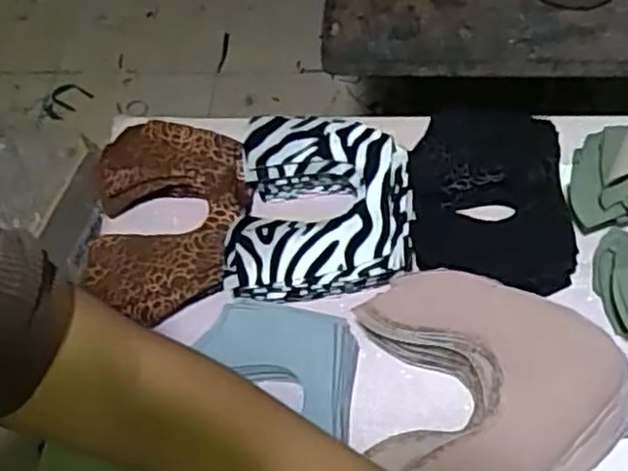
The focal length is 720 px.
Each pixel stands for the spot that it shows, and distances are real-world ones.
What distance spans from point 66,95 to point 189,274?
50.31 inches

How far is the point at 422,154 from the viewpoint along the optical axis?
61.6 centimetres

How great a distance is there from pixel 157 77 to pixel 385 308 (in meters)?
1.326

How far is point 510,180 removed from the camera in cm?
60.7

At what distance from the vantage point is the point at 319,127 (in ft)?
2.028

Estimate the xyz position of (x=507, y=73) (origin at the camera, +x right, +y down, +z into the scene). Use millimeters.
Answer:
(196, -164, 726)

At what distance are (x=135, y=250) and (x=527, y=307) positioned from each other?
320 mm

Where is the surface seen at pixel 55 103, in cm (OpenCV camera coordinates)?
(-58.9, -30.0, 170.5)

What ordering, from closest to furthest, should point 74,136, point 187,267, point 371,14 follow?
point 187,267
point 371,14
point 74,136

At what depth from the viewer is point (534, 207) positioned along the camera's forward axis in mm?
588

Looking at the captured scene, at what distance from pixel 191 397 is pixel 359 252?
237 millimetres

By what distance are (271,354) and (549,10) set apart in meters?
0.464

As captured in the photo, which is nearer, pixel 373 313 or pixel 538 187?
pixel 373 313

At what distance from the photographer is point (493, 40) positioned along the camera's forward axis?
724 mm

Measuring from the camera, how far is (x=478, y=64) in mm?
726

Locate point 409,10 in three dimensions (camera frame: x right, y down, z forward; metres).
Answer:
(0.100, -0.234, 0.757)

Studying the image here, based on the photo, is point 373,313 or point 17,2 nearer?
point 373,313

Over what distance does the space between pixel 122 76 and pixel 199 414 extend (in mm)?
1507

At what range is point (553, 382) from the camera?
18.86 inches

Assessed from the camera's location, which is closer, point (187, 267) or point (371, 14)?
point (187, 267)

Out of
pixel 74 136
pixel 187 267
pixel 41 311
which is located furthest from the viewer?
pixel 74 136

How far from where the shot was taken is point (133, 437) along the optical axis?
13.71 inches

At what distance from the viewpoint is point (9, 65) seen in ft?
5.871
